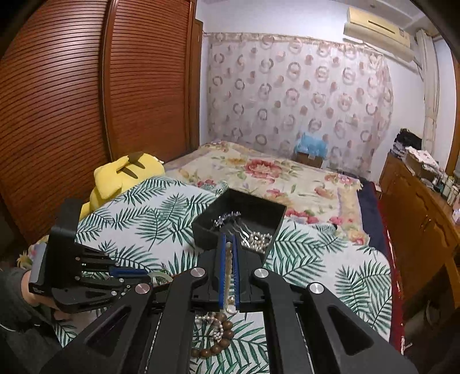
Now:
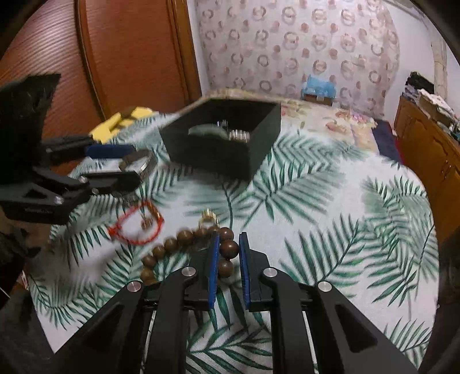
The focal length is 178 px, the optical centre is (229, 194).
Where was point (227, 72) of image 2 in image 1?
[227, 121]
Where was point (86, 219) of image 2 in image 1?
hidden
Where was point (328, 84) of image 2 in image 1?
[321, 143]
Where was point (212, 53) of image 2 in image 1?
[216, 100]
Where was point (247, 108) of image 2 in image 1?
[259, 206]
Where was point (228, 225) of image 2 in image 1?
hidden
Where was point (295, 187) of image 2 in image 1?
[289, 277]
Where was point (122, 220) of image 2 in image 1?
hidden
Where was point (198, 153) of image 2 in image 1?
hidden
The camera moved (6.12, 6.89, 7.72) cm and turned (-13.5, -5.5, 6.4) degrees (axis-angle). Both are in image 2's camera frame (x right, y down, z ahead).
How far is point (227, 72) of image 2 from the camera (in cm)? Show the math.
Match in image 1: (227, 121)
Lens distortion: too large to triangulate
Estimated depth ≈ 180.8 cm
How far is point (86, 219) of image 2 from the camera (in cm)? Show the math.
Match in image 1: hidden, so can't triangulate
Estimated depth ≈ 19.6 cm
